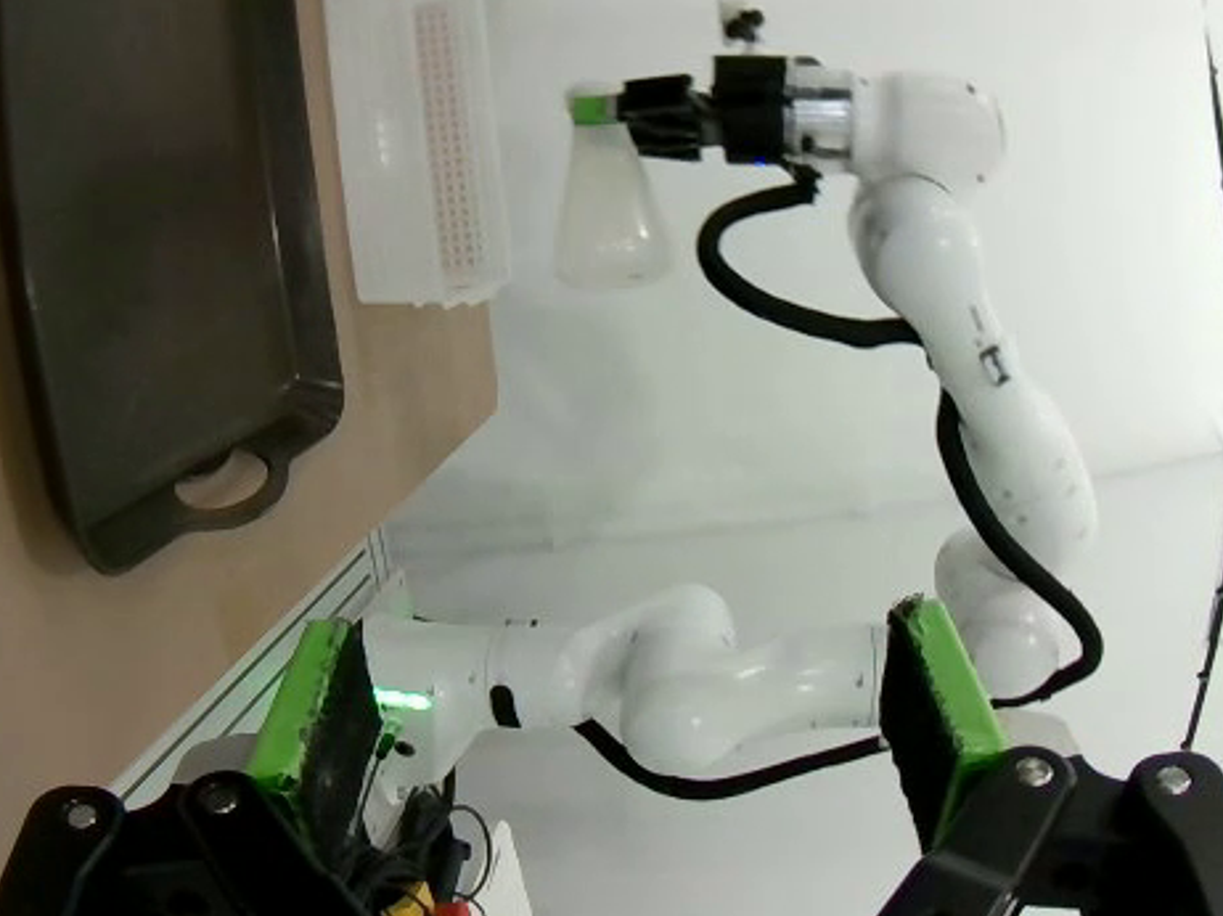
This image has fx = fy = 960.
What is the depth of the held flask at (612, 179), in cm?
77.8
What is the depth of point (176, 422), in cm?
47.9
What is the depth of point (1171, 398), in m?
1.615
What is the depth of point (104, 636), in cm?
39.9
